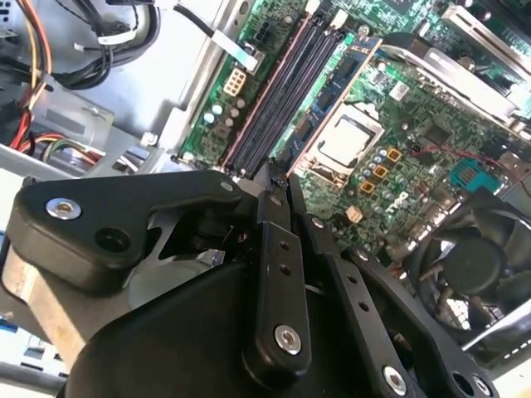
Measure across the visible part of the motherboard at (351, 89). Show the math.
True span ~ 24.7 cm
Opposite edges: (240, 33), (510, 171)
Span in pixels = sqrt((510 - 240)**2 + (171 - 33)**2) = 303 px
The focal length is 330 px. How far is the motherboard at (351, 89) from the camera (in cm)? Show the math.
Distance from the camera = focal length * true span / span in pixels = 330 * 24.7 / 303 = 26.9 cm
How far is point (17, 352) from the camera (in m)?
0.18
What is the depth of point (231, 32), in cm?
25.1
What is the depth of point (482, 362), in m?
0.21
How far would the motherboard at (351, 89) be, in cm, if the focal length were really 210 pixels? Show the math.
Distance from the camera = focal length * true span / span in pixels = 210 * 24.7 / 303 = 17.1 cm
